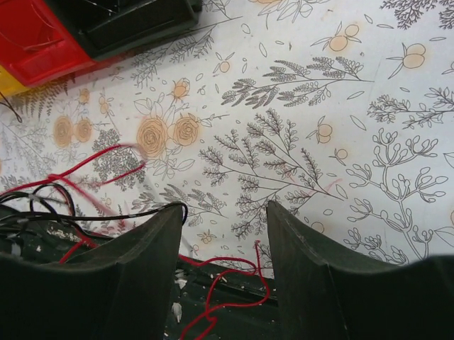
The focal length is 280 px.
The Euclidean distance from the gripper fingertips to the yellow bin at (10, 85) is 33 centimetres.
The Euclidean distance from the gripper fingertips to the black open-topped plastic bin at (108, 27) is 20 centimetres.
